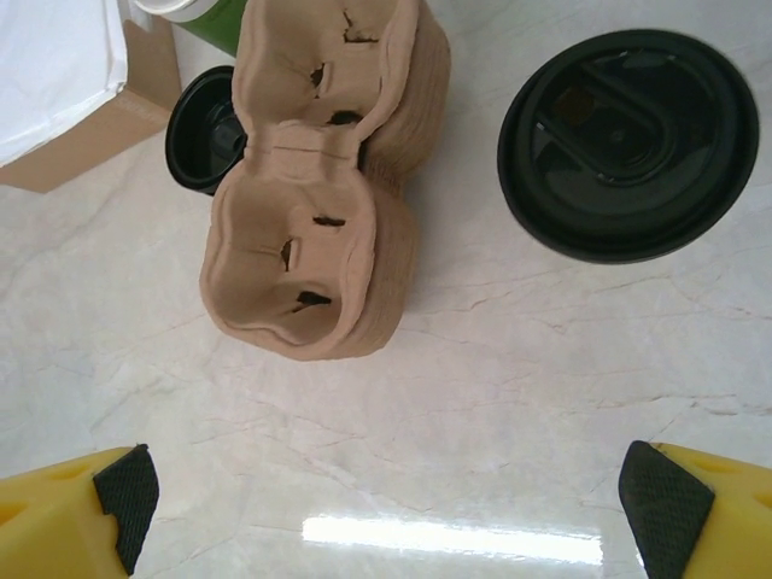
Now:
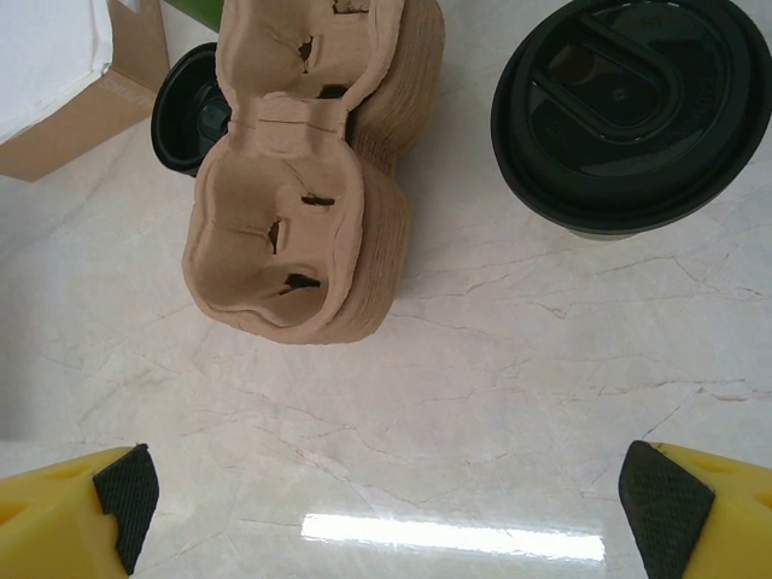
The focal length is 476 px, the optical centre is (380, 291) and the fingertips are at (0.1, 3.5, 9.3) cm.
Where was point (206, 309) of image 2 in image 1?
[223, 326]
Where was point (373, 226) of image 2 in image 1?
[383, 249]
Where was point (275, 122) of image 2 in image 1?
[290, 149]
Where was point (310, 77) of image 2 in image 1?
[321, 103]
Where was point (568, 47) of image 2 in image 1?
[570, 89]
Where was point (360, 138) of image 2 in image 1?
[371, 164]
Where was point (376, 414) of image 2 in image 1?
[383, 424]
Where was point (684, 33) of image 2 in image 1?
[678, 83]
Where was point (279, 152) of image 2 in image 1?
[293, 178]
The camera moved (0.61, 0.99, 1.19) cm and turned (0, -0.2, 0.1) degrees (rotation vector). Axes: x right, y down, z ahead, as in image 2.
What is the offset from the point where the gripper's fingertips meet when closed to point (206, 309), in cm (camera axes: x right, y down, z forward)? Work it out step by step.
Same point in image 1: (223, 326)
Lens distortion: small
With the camera's turn undone = (223, 326) rotated by (0, 0.2, -0.1) degrees = (225, 326)
Parallax in x = 225 - 206 = 19 px
Pixels from centre = 225 - 380 = -155 px
Depth = (focal length * move right - pixels from centre * move ahead) / parallax = (476 * 0.61 - (-155) * 1.19) / 19 = (290.36 - (-184.45)) / 19 = 474.81 / 19 = 25.0 cm
Right of the camera = (x - centre x) * depth / focal length = (206 - 380) * 25.0 / 476 = -9.1 cm
Down from the camera = (y - centre y) * depth / focal length = (309 - 291) * 25.0 / 476 = 0.9 cm
From the fingertips = (right, down, depth) - fingertips = (-9.1, 0.9, 25.0) - (0.1, 3.5, 9.3) = (-9.2, -2.6, 15.7) cm
If I closed now, would that point be between the fingertips? no
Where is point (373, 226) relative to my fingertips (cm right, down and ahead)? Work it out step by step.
Same point in image 1: (383, 249)
Lens distortion: small
With the camera's turn undone = (383, 249) rotated by (0, 0.2, -0.1) degrees = (385, 249)
Parallax in y = 249 - 226 = 23 px
Pixels from centre = 249 - 291 = -42 px
Depth = (focal length * move down - pixels from centre * move ahead) / parallax = (476 * 0.99 - (-42) * 1.19) / 23 = (471.24 - (-49.98)) / 23 = 521.22 / 23 = 22.7 cm
Right of the camera = (x - centre x) * depth / focal length = (373 - 380) * 22.7 / 476 = -0.3 cm
Down from the camera = (y - centre y) * depth / focal length = (226 - 291) * 22.7 / 476 = -3.1 cm
From the fingertips = (right, down, depth) - fingertips = (-0.3, -3.1, 22.7) - (0.1, 3.5, 9.3) = (-0.4, -6.6, 13.4) cm
If I closed now, would that point be between the fingertips? no
